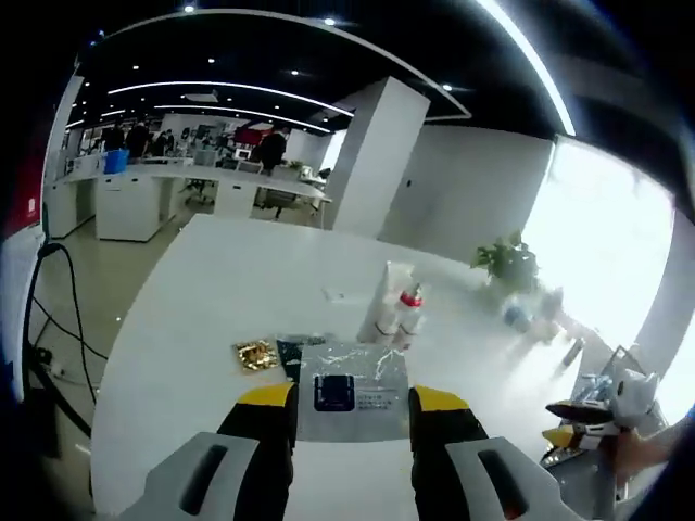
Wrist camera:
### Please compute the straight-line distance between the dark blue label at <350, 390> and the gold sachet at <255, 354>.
around 284 mm

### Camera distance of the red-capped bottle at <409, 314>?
around 388 mm

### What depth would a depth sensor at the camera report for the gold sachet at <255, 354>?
around 333 mm

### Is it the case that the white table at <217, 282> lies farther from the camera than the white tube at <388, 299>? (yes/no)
yes

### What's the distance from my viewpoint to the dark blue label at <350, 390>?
around 105 mm

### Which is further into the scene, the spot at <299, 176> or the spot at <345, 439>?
the spot at <299, 176>

